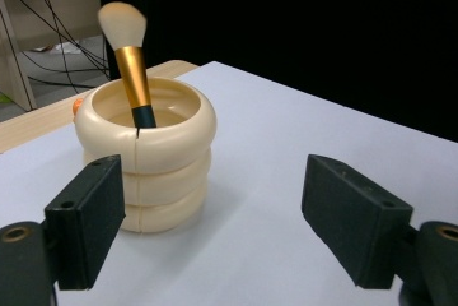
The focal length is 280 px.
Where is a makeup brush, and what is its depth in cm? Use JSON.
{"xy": [124, 22], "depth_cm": 20.4}
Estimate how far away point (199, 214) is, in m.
0.250
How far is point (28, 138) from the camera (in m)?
0.356
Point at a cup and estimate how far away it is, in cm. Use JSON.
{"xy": [164, 151], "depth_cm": 17.5}
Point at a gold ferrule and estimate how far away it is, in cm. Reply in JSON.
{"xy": [129, 54], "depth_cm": 21.1}
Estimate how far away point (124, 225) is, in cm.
22.1
